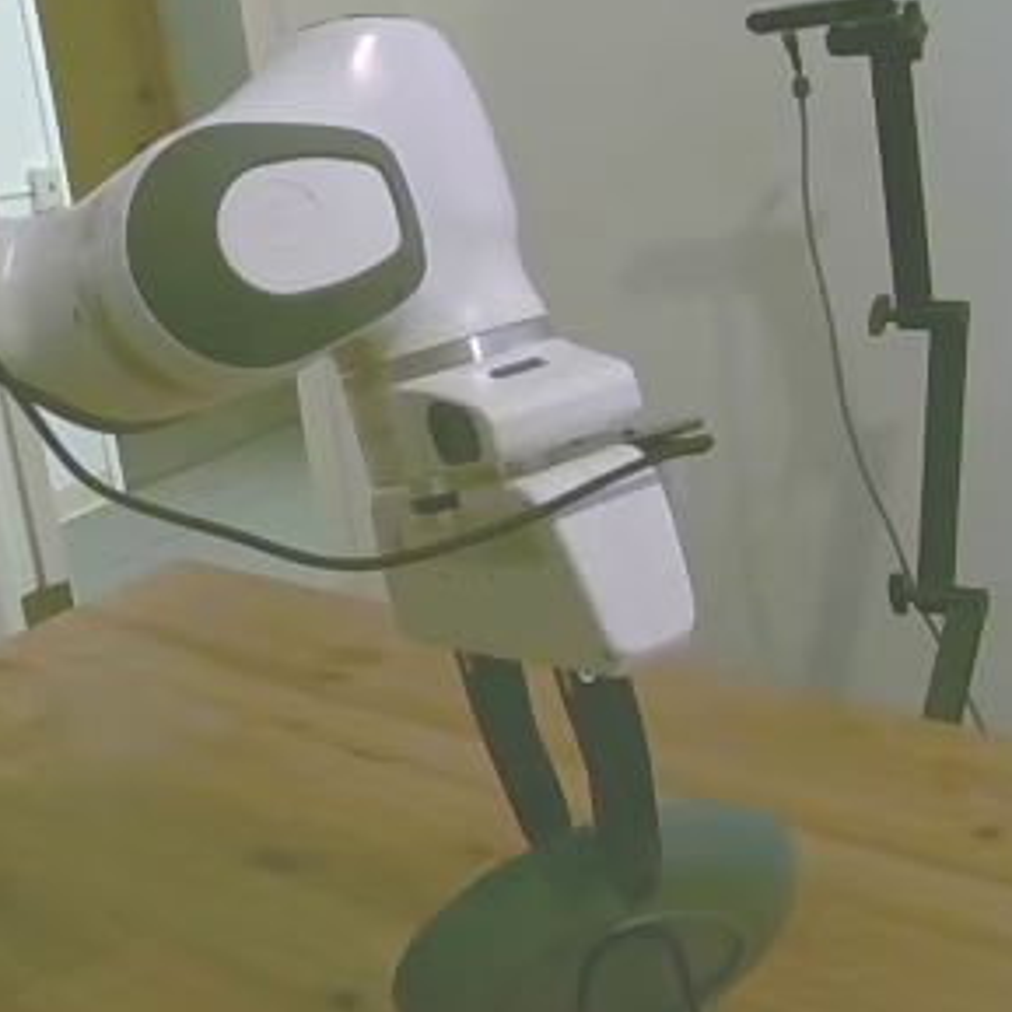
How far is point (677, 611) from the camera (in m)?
0.466
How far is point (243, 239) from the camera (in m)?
0.457
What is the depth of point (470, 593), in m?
0.552
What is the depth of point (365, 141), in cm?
48.8
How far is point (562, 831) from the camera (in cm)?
59.0
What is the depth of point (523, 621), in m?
0.514
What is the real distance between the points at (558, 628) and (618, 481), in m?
0.059
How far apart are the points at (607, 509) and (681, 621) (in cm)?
4.6
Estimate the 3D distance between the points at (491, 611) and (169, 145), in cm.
21.6
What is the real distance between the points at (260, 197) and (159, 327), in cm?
5.5
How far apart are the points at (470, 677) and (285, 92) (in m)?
0.260
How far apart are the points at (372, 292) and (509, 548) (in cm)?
11.1
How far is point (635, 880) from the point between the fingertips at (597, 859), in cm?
4.3
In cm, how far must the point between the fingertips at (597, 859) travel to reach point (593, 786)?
5.9
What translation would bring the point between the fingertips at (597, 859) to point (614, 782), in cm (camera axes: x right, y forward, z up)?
-0.1, -4.9, 4.4
